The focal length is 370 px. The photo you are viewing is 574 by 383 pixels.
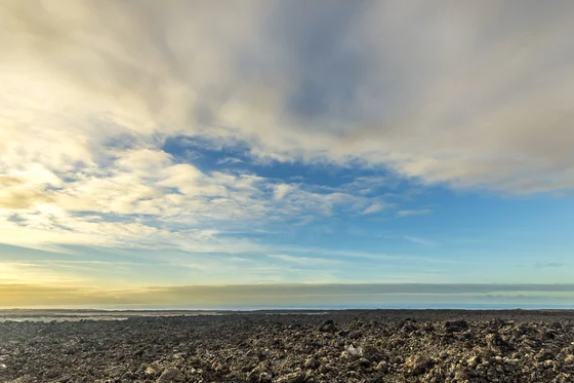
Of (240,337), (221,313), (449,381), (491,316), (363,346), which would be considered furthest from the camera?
(221,313)

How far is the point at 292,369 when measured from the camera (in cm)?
1302

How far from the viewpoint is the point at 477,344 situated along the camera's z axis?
46.5 feet

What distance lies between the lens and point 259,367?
13548mm

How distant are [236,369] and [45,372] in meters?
9.00

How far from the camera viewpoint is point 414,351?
14333 millimetres

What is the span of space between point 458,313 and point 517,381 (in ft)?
90.5

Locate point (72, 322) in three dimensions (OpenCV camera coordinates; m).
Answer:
(-22.08, 13.56, 38.30)

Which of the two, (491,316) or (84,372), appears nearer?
(84,372)

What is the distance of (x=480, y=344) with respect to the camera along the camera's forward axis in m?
14.1

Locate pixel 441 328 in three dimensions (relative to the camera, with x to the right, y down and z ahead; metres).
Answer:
(7.31, 6.48, 17.26)

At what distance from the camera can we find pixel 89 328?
32763 millimetres

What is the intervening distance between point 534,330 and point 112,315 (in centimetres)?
5496

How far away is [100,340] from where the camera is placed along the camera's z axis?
25.0 m

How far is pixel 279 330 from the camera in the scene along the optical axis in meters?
23.2

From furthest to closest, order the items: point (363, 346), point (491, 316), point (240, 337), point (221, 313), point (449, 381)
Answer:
point (221, 313), point (491, 316), point (240, 337), point (363, 346), point (449, 381)

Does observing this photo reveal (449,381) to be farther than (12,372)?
No

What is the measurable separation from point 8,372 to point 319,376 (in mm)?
14291

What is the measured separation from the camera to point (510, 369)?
11686mm

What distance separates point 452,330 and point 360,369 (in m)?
6.38

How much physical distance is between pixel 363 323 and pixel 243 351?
844 cm

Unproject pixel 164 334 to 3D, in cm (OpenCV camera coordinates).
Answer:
(-890, 1041, 2695)
